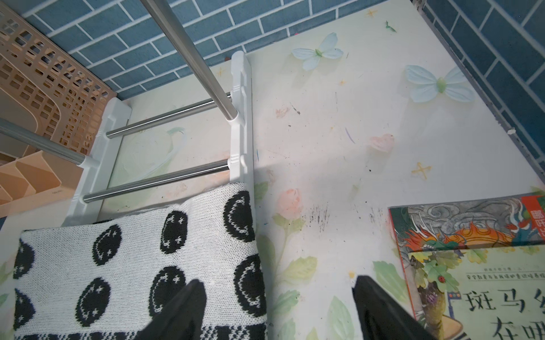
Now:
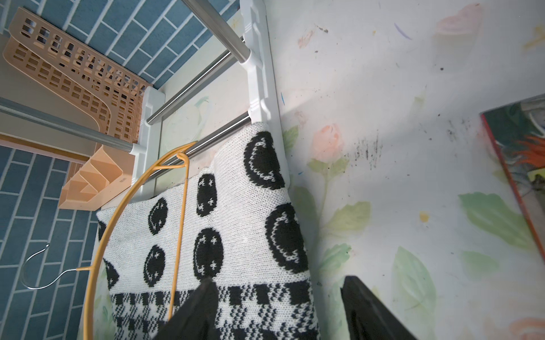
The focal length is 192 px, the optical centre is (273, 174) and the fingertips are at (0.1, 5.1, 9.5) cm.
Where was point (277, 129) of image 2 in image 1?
[250, 181]
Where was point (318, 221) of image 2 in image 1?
[275, 268]
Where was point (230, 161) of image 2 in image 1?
[210, 210]
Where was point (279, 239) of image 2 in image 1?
[245, 285]
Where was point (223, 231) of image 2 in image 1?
[188, 271]
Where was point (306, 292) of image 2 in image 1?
[263, 333]
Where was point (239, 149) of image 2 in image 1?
[220, 201]
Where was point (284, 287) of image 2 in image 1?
[245, 329]
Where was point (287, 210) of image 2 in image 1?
[255, 260]
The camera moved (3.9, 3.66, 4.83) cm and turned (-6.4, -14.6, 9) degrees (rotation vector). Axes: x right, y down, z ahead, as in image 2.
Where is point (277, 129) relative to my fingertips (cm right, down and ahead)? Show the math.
Same point in image 1: (250, 181)
Lens distortion: small, but non-square pixels can throw off triangulation
Depth: about 27.4 cm
Right of the camera: about 0.5 cm
Down from the camera: about -6.0 cm
From the fingertips = (right, down, depth) - fingertips = (0.5, -6.0, 27.4) - (0.1, 5.1, 9.5) = (0.4, -11.1, 17.9) cm
Is that point where the fingertips would close? no
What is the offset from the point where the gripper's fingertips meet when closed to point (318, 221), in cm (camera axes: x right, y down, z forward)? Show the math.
Same point in image 1: (275, 268)
Lens distortion: small, but non-square pixels can throw off triangulation
Depth: about 23.2 cm
Right of the camera: about 5.3 cm
Down from the camera: about 5.3 cm
From the fingertips = (right, down, depth) - fingertips = (5.3, 5.3, 23.2) - (0.1, 5.1, 9.5) = (5.2, 0.2, 13.7) cm
Is that point where the fingertips would close? no
